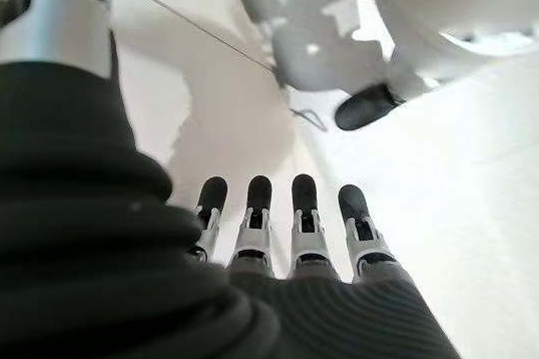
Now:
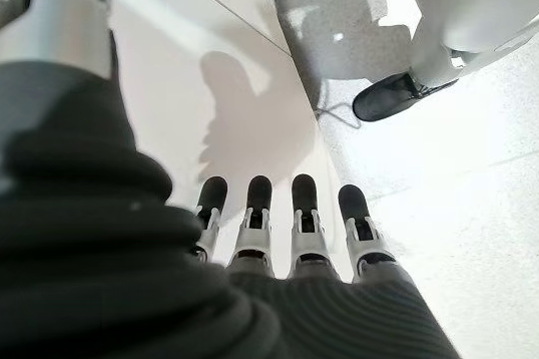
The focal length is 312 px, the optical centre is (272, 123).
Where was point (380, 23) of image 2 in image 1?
[354, 36]
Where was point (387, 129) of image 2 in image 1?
[366, 136]
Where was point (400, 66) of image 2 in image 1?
[375, 76]
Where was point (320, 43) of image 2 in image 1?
[297, 55]
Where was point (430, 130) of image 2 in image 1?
[408, 137]
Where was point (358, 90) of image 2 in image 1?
[336, 100]
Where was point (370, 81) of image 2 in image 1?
[345, 91]
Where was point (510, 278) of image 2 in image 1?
[490, 275]
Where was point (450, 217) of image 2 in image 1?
[432, 220]
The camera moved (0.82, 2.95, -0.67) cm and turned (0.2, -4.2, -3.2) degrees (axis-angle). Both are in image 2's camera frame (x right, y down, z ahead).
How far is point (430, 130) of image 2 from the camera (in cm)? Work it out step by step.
Match in image 1: (408, 137)
Lens distortion: small
Without the rotation = (408, 137) rotated by (-0.2, 4.2, 3.2) degrees = (435, 147)
Disparity in y = 147 - 130 = 17 px
Pixels from centre = 147 - 123 = 24 px
Depth = (focal length * move down - pixels from centre * move ahead) / disparity = (312 * 2.95 - 24 * (-0.67)) / 17 = (920.4 - (-16.08)) / 17 = 936.48 / 17 = 55.1 cm
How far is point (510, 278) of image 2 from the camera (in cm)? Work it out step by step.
Match in image 1: (490, 275)
Lens distortion: too large to triangulate
Depth by eye: about 53.0 cm
